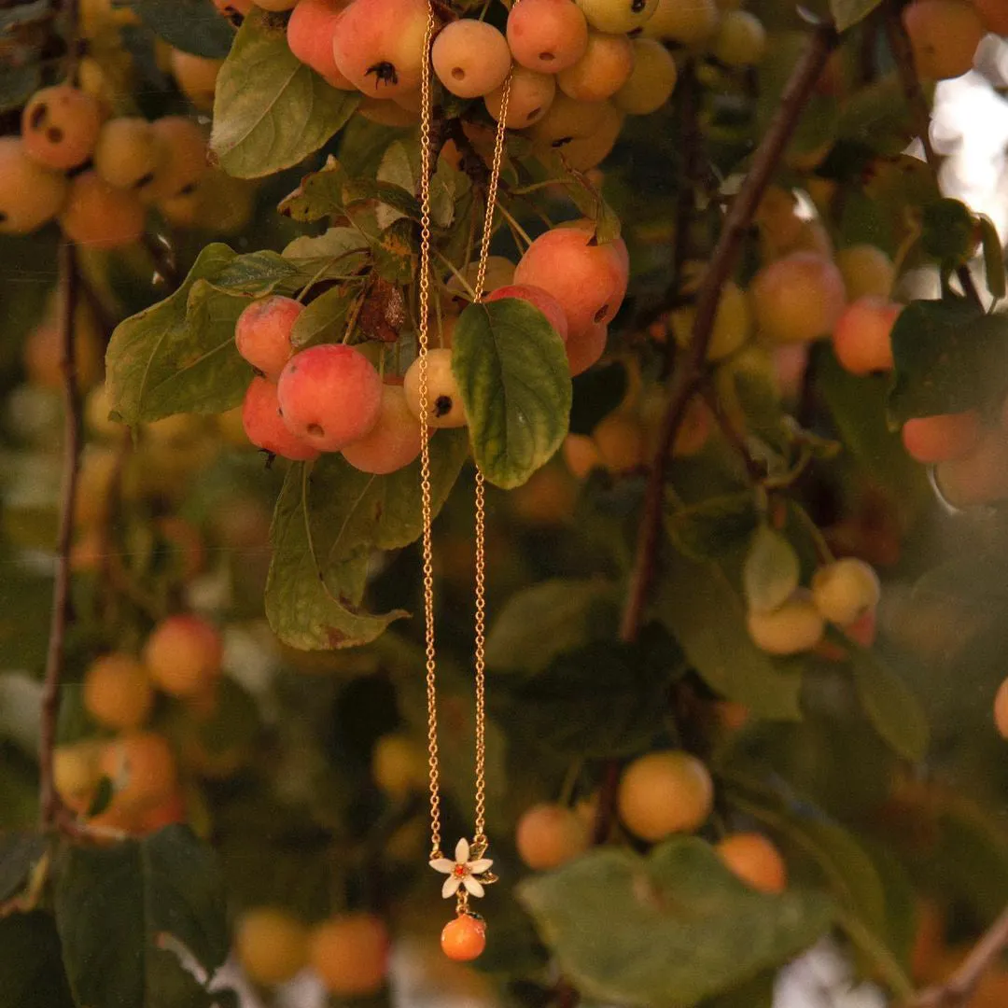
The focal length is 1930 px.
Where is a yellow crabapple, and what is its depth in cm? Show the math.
Position in the image: (665, 794)
Opposite edges: (619, 814), (709, 777)
Apparent size = sqrt((709 - 619)^2 + (814 - 777)^2) = 97 px
True size ≈ 2.3 cm
Depth = focal length * true size / apparent size = 1930 * 2.3 / 97 = 45.8 cm
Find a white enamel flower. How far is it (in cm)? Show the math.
Position in the image: (462, 871)
Opposite edges: (435, 858), (489, 880)
Apparent size = sqrt((489 - 435)^2 + (880 - 858)^2) = 58 px
True size ≈ 1.2 cm
Depth = focal length * true size / apparent size = 1930 * 1.2 / 58 = 39.9 cm
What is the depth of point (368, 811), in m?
0.597
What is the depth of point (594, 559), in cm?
57.2
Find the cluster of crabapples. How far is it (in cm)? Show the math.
Position in the image: (392, 403)
Opposite edges: (244, 425), (628, 267)
Apparent size = sqrt((628 - 244)^2 + (425 - 267)^2) = 415 px
True size ≈ 8.2 cm
Depth = focal length * true size / apparent size = 1930 * 8.2 / 415 = 38.1 cm
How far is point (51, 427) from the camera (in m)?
0.584
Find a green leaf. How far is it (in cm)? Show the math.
Position in the image: (344, 542)
Opposite edges: (278, 635), (440, 431)
Apparent size = sqrt((440 - 278)^2 + (635 - 431)^2) = 260 px
True size ≈ 5.5 cm
Depth = focal length * true size / apparent size = 1930 * 5.5 / 260 = 40.8 cm
